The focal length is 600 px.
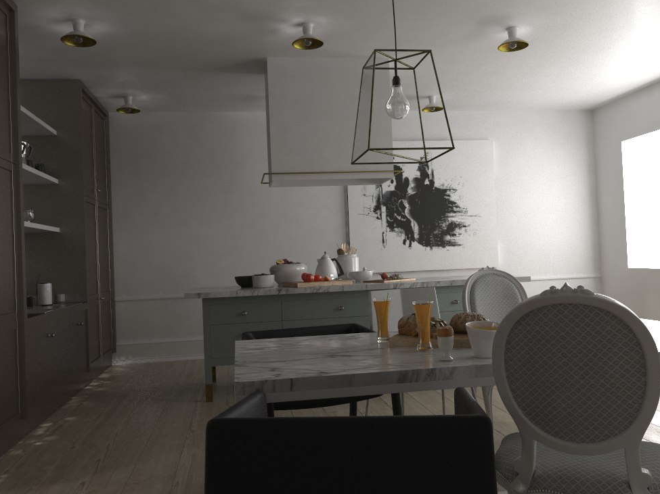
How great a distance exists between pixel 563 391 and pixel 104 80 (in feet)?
14.2

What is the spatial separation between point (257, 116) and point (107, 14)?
2.48m

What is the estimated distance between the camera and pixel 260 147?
231 inches

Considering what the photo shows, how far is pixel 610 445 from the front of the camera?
4.46 feet

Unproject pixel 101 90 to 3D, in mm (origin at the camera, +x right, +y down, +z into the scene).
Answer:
(-1888, -1295, 4958)

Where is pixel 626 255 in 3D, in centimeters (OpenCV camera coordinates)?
(294, 9, 596)

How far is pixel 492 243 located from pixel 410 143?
1329 millimetres

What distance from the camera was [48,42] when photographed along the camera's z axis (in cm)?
385

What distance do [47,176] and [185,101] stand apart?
1.53 meters

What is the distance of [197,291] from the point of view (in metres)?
3.99

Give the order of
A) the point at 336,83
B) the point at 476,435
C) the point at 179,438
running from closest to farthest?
the point at 476,435 < the point at 179,438 < the point at 336,83

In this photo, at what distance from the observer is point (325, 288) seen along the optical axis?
3.97m

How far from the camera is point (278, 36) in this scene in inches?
154

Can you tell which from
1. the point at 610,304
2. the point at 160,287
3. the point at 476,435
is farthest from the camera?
the point at 160,287

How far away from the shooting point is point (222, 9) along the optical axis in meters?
3.47

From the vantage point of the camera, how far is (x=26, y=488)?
250 centimetres

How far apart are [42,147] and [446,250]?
379 cm

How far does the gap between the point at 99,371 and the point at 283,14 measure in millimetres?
3321

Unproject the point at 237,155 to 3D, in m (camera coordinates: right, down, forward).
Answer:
(-0.90, -0.89, 5.84)

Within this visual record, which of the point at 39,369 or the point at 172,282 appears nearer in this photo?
the point at 39,369

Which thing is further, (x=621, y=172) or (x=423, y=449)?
(x=621, y=172)

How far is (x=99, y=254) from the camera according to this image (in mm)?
5136

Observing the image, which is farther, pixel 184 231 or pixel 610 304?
pixel 184 231
